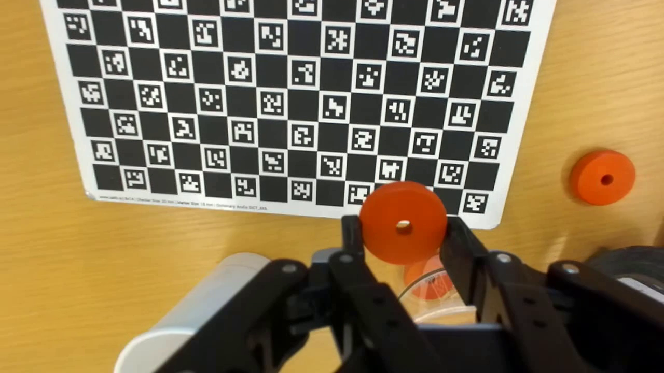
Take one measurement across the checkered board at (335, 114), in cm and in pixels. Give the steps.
Physical span ≈ 29.8 cm
Opposite edges: (67, 114), (526, 114)
Apparent span = 526 - 67 = 459 px
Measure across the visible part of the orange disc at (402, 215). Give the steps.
Physical span ≈ 3.6 cm
Opposite edges: (397, 182), (410, 263)
Apparent span = √((410 - 397)² + (263 - 182)²) = 82 px
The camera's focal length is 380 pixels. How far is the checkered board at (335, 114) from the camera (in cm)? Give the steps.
Distance from the camera = focal length × physical span / apparent span = 380 × 29.8 / 459 = 24.7 cm
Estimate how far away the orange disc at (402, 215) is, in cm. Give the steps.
Distance from the camera = focal length × physical span / apparent span = 380 × 3.6 / 82 = 16.7 cm
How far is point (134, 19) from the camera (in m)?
0.229
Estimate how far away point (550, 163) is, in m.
0.257
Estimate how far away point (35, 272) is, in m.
0.315
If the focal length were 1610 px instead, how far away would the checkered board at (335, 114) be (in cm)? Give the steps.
Distance from the camera = focal length × physical span / apparent span = 1610 × 29.8 / 459 = 104.5 cm
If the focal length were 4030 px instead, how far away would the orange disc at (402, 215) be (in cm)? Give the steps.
Distance from the camera = focal length × physical span / apparent span = 4030 × 3.6 / 82 = 176.9 cm
